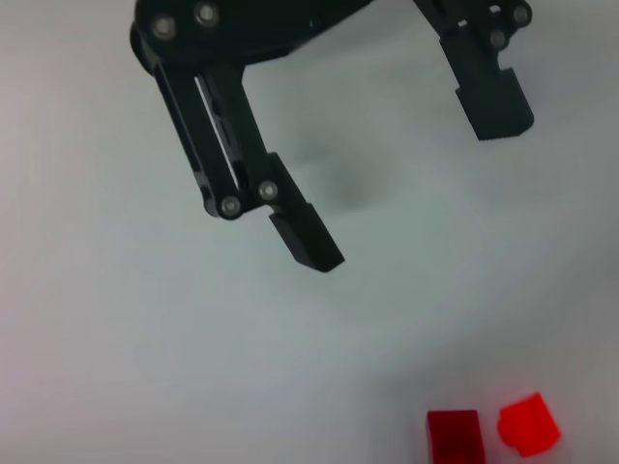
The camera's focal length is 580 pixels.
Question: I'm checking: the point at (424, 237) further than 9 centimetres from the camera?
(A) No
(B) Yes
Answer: (B) Yes

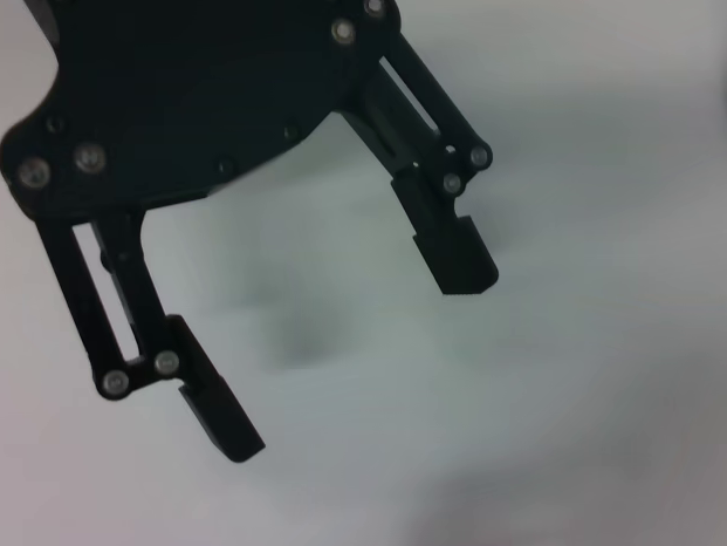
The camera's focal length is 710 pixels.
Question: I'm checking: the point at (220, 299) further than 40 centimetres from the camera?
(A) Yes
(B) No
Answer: (B) No

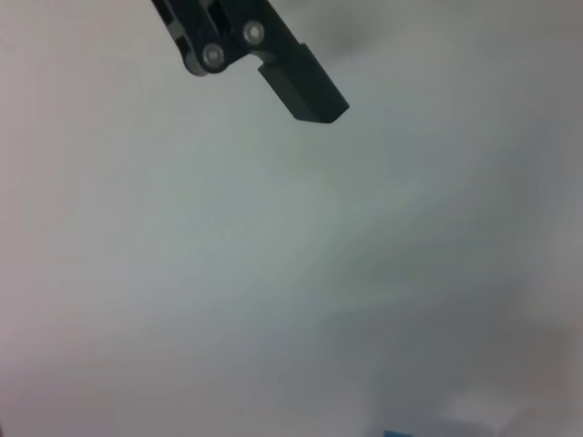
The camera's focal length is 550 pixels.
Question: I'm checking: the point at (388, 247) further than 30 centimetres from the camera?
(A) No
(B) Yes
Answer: (A) No

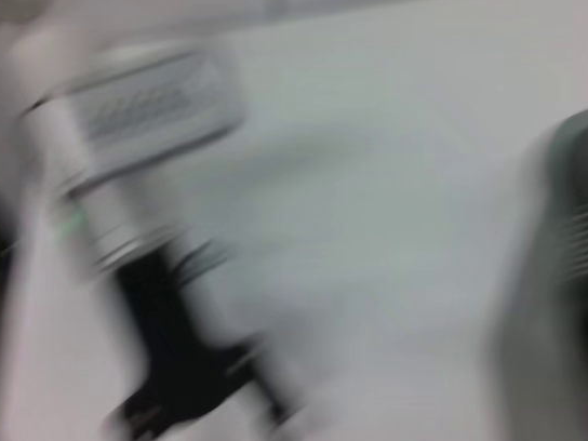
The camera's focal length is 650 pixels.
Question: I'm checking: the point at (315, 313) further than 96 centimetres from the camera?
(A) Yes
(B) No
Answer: (B) No

